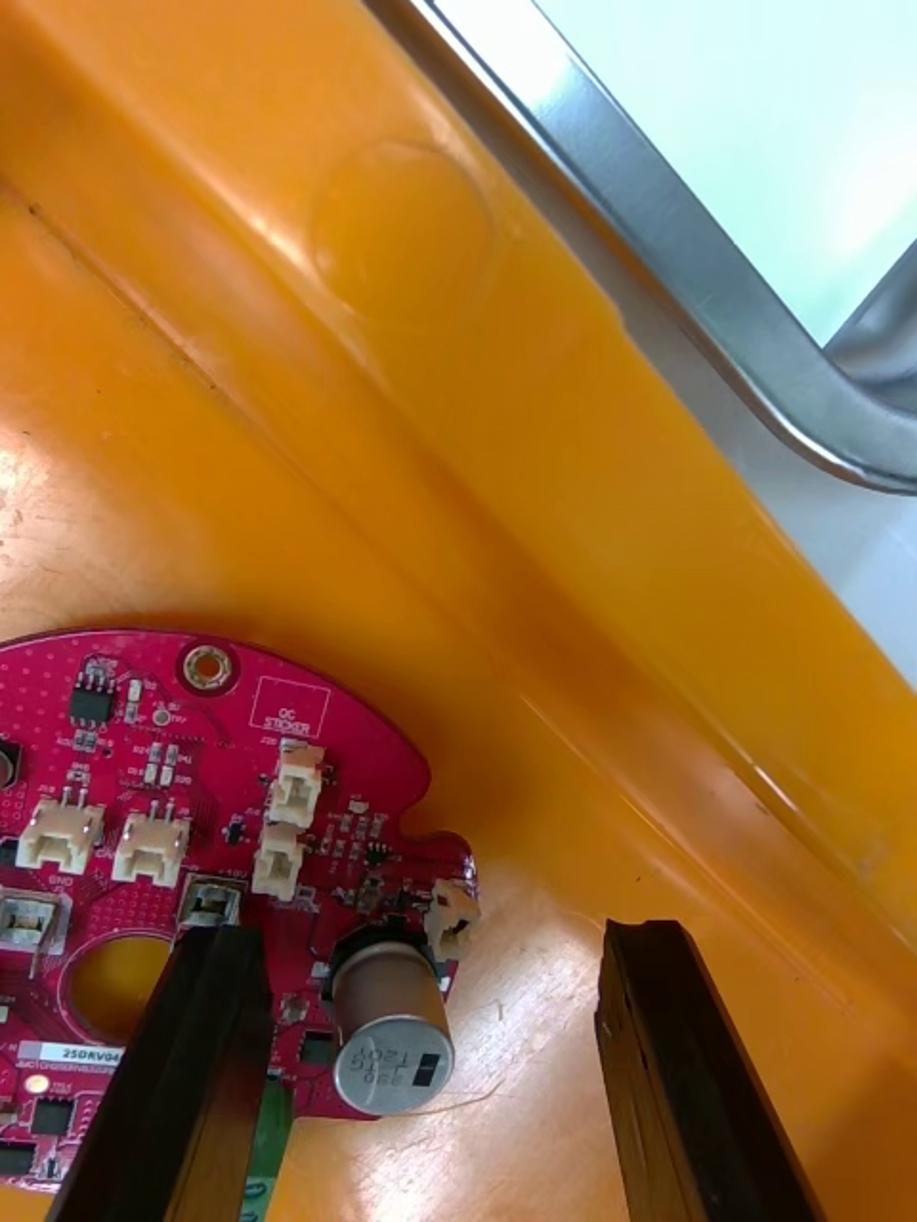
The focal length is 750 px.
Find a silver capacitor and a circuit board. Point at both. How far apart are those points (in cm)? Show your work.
Silver capacitor: pixel (392, 1033), depth ≈ 10.2 cm
Circuit board: pixel (163, 787), depth ≈ 9.8 cm
Offset in the image plane ≈ 4.6 cm
Depth offset = 10.2 - 9.8 = 0.4 cm
Total distance = √(offset in the image plane² + depth offset²) = √(4.6² + 0.4²) = 4.6 cm
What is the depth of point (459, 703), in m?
0.120
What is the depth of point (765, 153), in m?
0.123
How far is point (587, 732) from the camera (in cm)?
12.2
